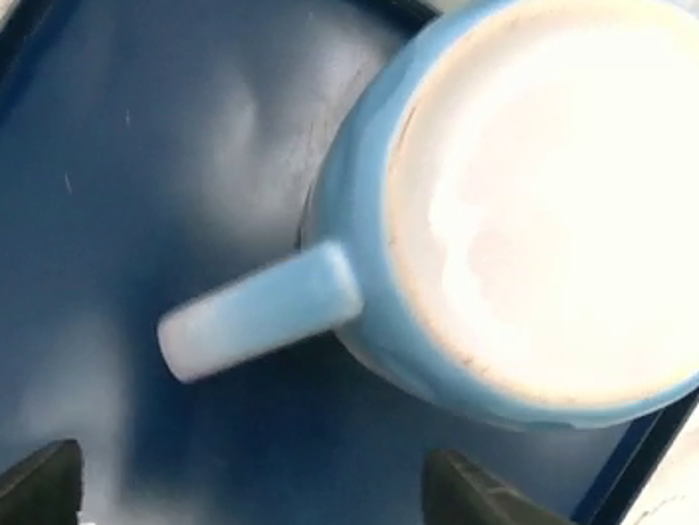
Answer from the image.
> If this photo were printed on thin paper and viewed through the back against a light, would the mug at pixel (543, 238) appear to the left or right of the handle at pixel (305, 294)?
left
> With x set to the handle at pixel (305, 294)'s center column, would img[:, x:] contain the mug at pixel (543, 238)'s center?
yes
